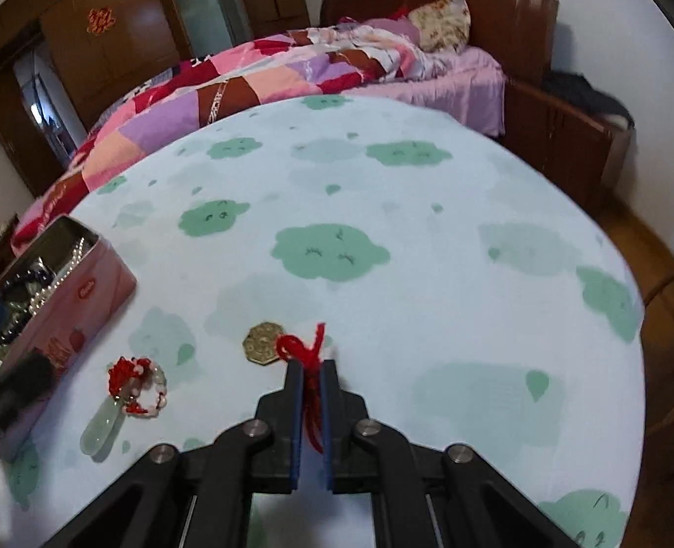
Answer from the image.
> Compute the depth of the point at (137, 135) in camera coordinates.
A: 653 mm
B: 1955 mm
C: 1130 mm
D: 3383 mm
A
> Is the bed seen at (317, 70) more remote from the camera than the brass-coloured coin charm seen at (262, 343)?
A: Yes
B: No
A
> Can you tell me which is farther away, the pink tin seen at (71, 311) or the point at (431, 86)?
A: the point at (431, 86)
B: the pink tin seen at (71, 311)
A
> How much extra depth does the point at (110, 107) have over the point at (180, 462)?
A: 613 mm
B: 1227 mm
B
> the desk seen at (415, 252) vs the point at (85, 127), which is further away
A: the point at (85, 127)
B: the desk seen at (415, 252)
A
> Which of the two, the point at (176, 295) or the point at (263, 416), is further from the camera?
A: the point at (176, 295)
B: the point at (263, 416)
A
